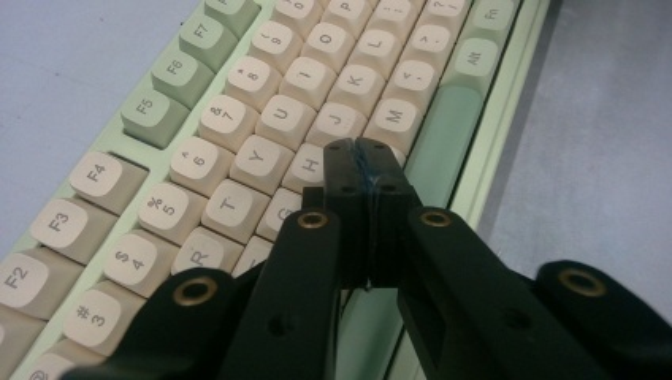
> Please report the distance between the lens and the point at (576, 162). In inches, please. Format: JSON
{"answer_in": 5.5}
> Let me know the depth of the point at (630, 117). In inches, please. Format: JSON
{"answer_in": 5.7}
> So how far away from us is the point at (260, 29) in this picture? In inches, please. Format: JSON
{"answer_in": 5.3}
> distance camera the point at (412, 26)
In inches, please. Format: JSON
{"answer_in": 5.5}
